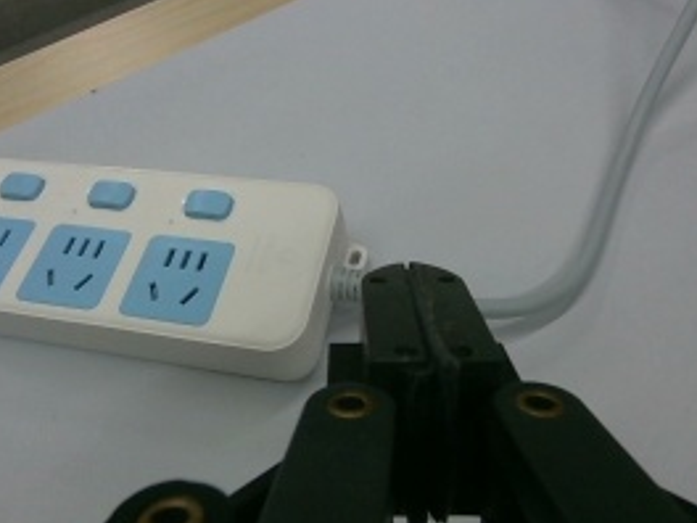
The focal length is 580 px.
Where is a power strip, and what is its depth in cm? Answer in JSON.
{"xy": [146, 265], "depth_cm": 20.5}
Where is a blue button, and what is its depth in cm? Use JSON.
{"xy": [112, 194], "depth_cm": 22.3}
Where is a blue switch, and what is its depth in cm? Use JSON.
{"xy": [207, 204], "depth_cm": 21.4}
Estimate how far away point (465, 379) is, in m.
0.079
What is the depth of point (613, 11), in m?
0.308
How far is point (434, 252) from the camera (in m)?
0.235
